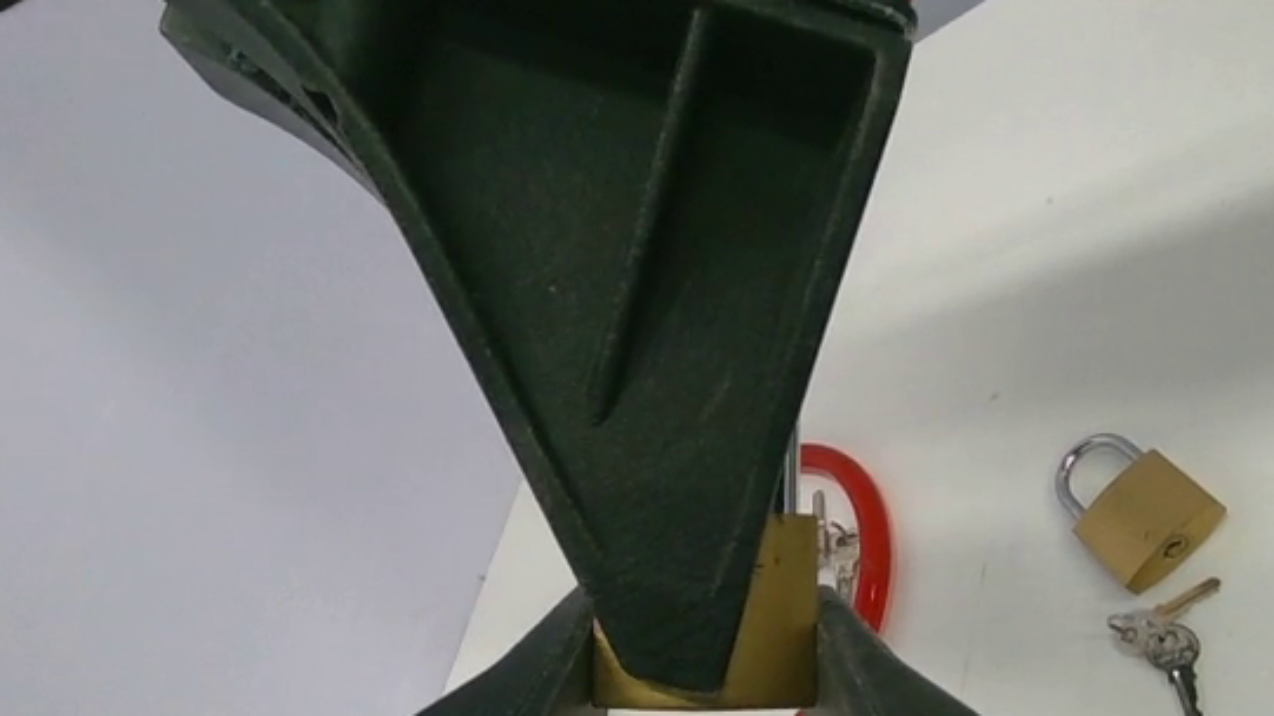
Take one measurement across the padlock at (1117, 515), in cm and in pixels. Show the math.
Real span ≈ 3.6 cm
Edge pixels: (1086, 547), (1171, 462)
Apparent span = √((1171 − 1086)² + (547 − 462)²) = 120 px
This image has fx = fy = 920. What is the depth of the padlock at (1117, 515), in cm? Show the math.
Distance from the camera = focal length × real span / apparent span = 920 × 3.6 / 120 = 27.6 cm
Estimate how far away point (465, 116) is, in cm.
10.8
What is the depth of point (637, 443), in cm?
10.9
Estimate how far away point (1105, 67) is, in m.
0.398
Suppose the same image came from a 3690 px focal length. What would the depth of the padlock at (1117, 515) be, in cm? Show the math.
Distance from the camera = focal length × real span / apparent span = 3690 × 3.6 / 120 = 110.7 cm
